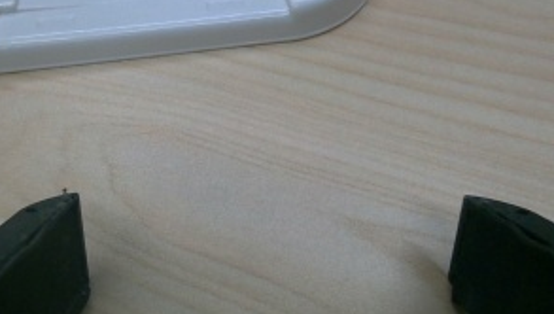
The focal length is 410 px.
From the look of it, the white lid near (x=114, y=16) is 13 centimeters from the camera.
From the look of it, the point at (x=392, y=156) is 12 centimeters from the camera.
From the look of it, the point at (x=392, y=116) is 13 centimeters from the camera.
From the look of it, the point at (x=371, y=290) is 10 centimeters from the camera.
